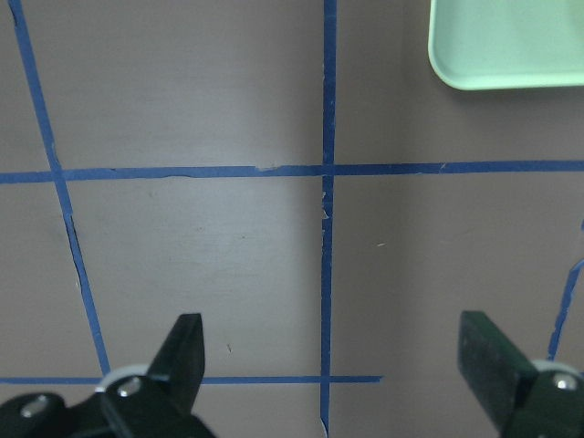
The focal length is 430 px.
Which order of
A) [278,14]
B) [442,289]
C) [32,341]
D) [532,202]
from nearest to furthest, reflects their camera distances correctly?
[278,14], [532,202], [442,289], [32,341]

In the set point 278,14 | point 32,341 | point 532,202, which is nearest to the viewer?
point 278,14

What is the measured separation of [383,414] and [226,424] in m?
0.179

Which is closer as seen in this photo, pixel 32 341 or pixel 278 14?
pixel 278 14

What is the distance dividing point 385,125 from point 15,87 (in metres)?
0.306

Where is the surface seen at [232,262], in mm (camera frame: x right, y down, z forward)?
(-64, 43, 406)

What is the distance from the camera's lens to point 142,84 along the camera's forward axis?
0.345 m

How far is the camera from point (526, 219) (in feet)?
1.275

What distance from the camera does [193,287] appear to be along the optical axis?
0.417 metres

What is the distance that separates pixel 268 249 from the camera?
401mm

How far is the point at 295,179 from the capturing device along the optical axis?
375 mm

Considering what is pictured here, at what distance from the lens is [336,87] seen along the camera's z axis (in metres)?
0.345

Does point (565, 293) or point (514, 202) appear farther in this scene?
point (565, 293)

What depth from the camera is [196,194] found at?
381mm

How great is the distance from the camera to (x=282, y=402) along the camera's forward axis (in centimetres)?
47.5

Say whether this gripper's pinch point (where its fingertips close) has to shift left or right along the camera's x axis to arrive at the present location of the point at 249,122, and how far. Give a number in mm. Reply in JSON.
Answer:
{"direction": "left", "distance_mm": 53}

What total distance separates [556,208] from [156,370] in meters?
0.388

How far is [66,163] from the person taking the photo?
371 mm

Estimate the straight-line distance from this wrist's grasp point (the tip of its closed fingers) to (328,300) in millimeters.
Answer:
268

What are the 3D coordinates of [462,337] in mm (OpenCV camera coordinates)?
(55, 40, 143)

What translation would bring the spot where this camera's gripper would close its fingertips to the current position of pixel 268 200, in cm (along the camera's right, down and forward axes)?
(-3.9, -5.4, 22.3)

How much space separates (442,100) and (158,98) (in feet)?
0.762

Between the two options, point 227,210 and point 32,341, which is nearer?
point 227,210

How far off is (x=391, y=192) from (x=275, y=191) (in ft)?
0.341

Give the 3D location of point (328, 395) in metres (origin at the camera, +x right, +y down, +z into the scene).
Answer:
(0.032, 0.197, 0.471)

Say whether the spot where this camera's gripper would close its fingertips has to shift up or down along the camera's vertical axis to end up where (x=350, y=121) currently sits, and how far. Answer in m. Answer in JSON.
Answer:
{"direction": "up", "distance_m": 0.118}

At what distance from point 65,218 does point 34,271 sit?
70 mm
